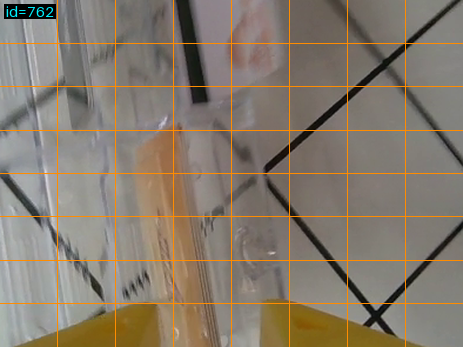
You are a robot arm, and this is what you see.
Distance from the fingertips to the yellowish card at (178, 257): 6cm.
